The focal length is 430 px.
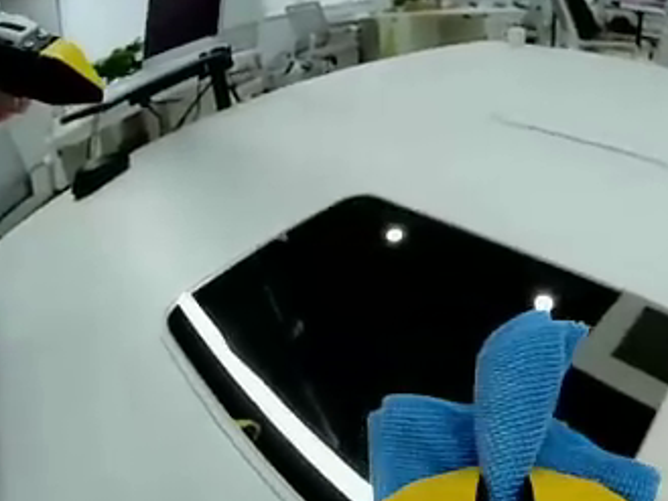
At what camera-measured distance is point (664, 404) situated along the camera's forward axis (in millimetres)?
115

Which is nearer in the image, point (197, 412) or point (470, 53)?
point (197, 412)

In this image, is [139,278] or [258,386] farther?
[139,278]

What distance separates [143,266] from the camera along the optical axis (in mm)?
305

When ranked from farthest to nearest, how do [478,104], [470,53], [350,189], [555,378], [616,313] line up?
[470,53], [478,104], [350,189], [616,313], [555,378]

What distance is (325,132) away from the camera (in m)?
0.463

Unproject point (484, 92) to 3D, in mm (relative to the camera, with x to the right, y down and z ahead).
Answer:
(186, -214, 515)

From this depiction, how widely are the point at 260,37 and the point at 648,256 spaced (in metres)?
4.884

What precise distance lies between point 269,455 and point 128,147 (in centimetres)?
364.1

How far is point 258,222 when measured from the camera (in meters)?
0.314

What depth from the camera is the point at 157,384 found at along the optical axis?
19.8cm

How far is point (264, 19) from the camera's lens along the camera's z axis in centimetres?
428.4

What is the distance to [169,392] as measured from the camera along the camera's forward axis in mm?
191

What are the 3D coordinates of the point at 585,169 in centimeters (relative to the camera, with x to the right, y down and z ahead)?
(18.8, -6.7, 28.2)

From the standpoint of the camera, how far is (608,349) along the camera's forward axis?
14.0cm

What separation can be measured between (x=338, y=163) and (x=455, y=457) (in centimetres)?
29.9

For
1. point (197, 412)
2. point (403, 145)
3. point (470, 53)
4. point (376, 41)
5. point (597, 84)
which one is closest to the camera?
point (197, 412)

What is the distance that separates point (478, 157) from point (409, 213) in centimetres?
11.1

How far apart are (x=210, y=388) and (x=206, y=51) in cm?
67.2

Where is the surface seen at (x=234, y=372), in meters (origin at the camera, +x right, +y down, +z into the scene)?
(-0.048, 0.052, 0.186)

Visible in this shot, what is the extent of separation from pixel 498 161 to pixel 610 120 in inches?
7.00

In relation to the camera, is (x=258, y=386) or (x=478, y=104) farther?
(x=478, y=104)

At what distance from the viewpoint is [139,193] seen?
45.5cm
